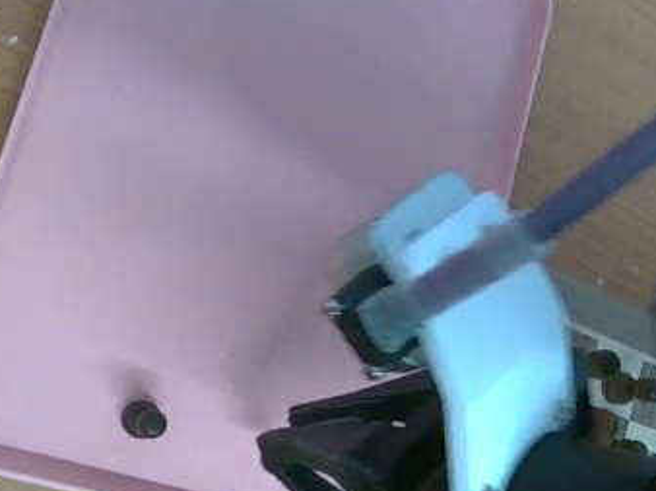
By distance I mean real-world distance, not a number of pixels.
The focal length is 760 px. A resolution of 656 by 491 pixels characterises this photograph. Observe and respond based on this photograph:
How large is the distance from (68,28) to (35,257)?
9.3cm

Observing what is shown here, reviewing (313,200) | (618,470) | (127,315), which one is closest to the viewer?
(618,470)

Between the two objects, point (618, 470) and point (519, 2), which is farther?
point (519, 2)

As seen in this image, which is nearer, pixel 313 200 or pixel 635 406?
pixel 313 200

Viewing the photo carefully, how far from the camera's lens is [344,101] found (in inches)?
14.01

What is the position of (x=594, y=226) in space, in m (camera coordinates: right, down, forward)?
(0.139, -0.009, 0.415)

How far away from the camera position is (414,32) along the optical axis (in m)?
0.38

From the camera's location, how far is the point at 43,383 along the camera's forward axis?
0.928ft

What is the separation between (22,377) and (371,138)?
187 mm

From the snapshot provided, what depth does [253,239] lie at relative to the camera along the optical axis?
0.33 metres

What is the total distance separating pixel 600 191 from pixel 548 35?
293mm

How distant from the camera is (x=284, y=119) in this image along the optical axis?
0.34 meters

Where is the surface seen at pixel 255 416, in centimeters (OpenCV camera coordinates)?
(-3.1, 7.3, 31.8)

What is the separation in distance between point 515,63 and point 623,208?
0.10 m

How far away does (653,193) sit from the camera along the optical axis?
0.44 m

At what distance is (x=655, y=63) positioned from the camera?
1.465 feet

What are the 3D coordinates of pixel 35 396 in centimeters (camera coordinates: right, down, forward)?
(-11.3, 5.8, 28.1)

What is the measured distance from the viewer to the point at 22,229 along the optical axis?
287 millimetres

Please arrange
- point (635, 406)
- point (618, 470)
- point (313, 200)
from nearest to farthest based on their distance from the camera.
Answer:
1. point (618, 470)
2. point (313, 200)
3. point (635, 406)

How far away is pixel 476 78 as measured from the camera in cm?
38.9

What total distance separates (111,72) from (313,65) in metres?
0.09

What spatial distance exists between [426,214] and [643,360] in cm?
24.8

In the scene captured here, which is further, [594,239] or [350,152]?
[594,239]
